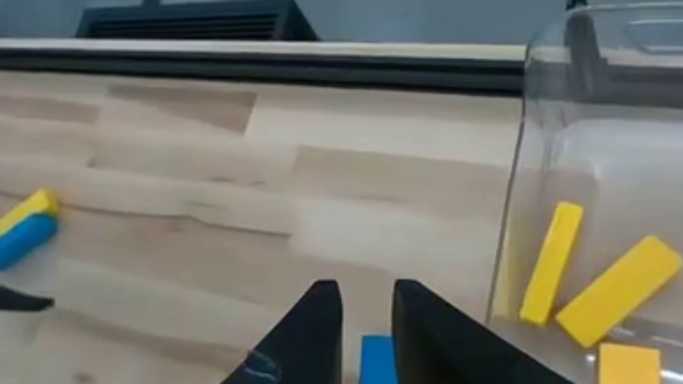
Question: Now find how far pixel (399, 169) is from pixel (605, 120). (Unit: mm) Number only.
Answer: 144

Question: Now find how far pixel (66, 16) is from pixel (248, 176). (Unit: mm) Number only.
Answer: 1864

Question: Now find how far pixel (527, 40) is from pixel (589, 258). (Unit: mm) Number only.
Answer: 1120

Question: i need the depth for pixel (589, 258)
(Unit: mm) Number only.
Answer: 368

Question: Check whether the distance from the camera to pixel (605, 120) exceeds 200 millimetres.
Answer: Yep

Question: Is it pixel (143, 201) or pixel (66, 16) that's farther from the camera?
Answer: pixel (66, 16)

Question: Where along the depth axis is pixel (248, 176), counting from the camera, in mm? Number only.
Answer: 478

